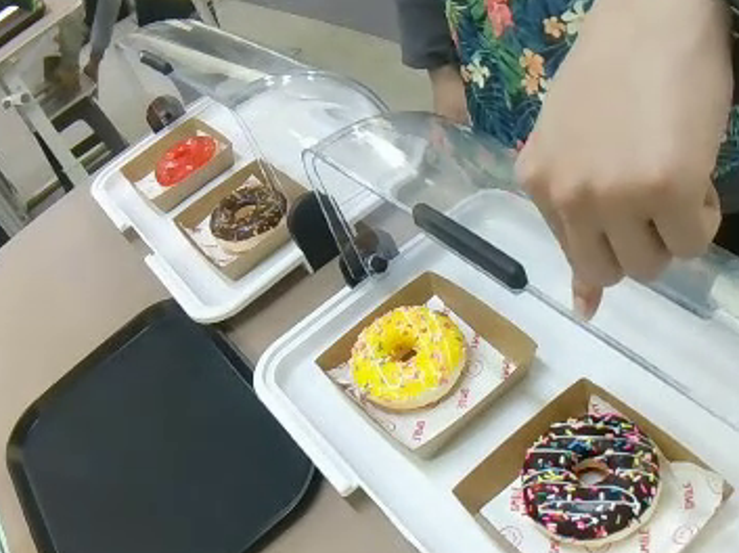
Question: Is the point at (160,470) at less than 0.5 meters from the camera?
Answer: nope

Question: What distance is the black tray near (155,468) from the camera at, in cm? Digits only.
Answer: 65.5

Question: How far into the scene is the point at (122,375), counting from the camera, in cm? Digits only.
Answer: 76.6

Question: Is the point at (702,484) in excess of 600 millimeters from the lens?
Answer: nope

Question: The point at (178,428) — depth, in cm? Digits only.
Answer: 67.7

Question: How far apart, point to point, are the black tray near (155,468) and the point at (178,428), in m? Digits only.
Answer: 0.043

